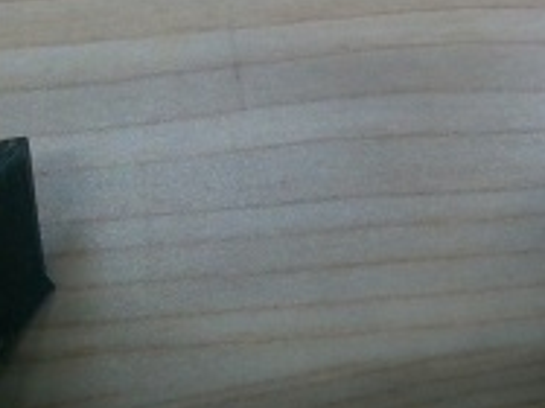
What distance is the spot at (333, 196) from the camera at? Use centimeters. Just the number.
Answer: 10.5
Need depth of the spot at (257, 243) from the camera. Use centimeters. Just the number.
Answer: 10.2
Estimate, in the real 3D scene, the distance from the spot at (342, 27) to the spot at (257, 243). Use centimeters. Just the number.
Answer: 4.4
How far off is the spot at (464, 278) from the spot at (53, 365)? Use centimeters. Just the number.
Answer: 6.4
